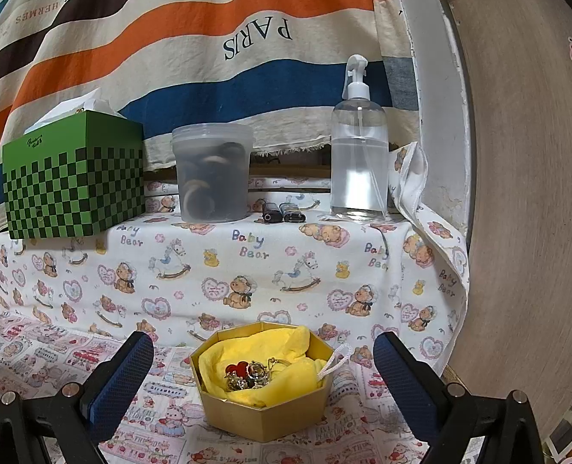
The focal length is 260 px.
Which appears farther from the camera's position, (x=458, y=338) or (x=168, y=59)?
(x=168, y=59)

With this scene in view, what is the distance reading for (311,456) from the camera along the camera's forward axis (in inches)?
5.62

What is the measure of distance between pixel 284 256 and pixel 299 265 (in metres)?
0.017

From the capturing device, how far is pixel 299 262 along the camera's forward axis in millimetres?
257

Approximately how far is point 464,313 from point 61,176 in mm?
463

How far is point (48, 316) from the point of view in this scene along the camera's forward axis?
0.258m

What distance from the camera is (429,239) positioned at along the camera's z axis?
25.0cm

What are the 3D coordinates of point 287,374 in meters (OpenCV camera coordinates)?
(0.003, 0.107, 0.178)

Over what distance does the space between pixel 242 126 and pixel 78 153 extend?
0.574ft

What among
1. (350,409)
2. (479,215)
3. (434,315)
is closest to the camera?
(350,409)

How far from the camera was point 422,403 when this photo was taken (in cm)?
6.1

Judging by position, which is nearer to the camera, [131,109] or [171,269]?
[171,269]

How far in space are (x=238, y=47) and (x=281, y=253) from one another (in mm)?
280

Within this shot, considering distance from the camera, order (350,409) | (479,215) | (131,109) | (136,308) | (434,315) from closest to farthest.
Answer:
(350,409) → (479,215) → (136,308) → (434,315) → (131,109)

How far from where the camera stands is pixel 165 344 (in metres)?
0.273

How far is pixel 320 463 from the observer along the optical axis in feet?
0.447

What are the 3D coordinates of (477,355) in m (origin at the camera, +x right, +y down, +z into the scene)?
(0.217, 0.128, 0.210)

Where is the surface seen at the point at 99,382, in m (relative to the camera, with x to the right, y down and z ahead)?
(-0.054, 0.043, 0.053)

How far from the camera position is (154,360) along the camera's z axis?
0.767 feet

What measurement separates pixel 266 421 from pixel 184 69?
39.7cm

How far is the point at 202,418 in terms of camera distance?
171 millimetres

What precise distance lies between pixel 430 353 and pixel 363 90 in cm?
34.0
